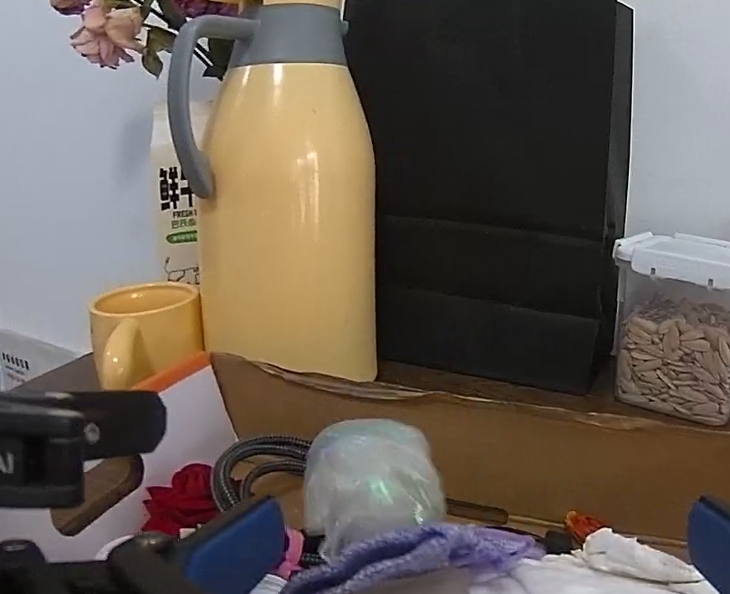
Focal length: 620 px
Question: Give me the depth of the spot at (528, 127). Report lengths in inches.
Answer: The spot at (528, 127) has a depth from the camera of 18.1 inches.

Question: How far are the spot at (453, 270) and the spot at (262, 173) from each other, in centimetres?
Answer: The vector from the spot at (453, 270) to the spot at (262, 173) has a length of 18.7 centimetres.

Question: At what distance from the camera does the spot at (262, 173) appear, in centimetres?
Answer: The z-distance from the camera to the spot at (262, 173) is 42.0 centimetres.

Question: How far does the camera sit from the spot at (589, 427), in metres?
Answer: The spot at (589, 427) has a depth from the camera of 0.283 metres.

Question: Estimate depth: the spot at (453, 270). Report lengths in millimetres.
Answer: In this image, the depth of the spot at (453, 270) is roughly 519 millimetres.

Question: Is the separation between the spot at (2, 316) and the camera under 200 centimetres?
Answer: Yes

